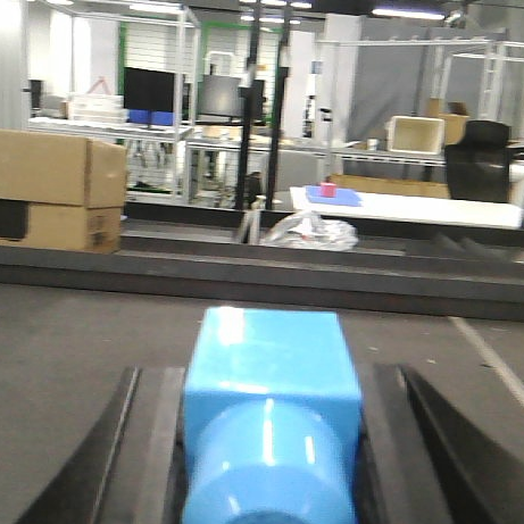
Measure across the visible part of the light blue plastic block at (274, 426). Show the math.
Real size ≈ 2.9 cm
Edges: (183, 425), (360, 427)
Size in the image = sqrt((360 - 183)^2 + (427 - 425)^2) = 177 px
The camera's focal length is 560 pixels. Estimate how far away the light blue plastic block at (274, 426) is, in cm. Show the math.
Depth = focal length * real size / size in the image = 560 * 2.9 / 177 = 9.2 cm
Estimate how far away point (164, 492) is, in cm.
8.1
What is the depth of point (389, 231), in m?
1.973
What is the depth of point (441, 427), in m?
0.091
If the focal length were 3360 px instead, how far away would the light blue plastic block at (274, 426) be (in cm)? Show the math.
Depth = focal length * real size / size in the image = 3360 * 2.9 / 177 = 55.1 cm
